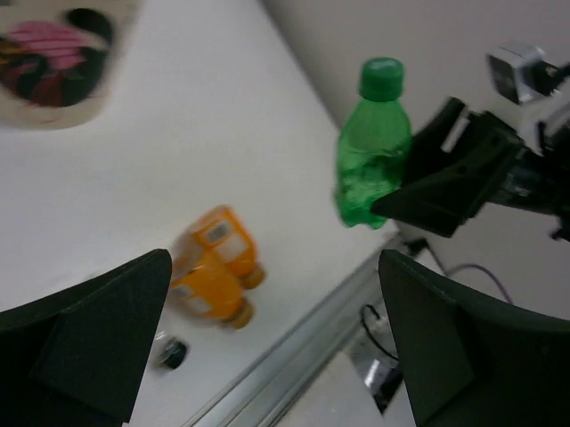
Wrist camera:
**I'm checking: the spot at pixel (91, 33) further than 0.7 m from the camera? Reply YES or NO.**
NO.

**Nearer to camera: the spot at pixel (454, 92), or the spot at pixel (541, 23)?**
spot at pixel (541, 23)

**does the spot at pixel (111, 28) sit further than 0.1 m away from the lens
Reply YES or NO.**
YES.

**Estimate, in the real 3D scene, the distance from the spot at pixel (91, 33) to the spot at pixel (310, 184). I need it in meters. Number only.**
0.434

**Determine the distance from the spot at pixel (231, 221) to the spot at pixel (541, 23). I need it in meters. Number only.**
0.629

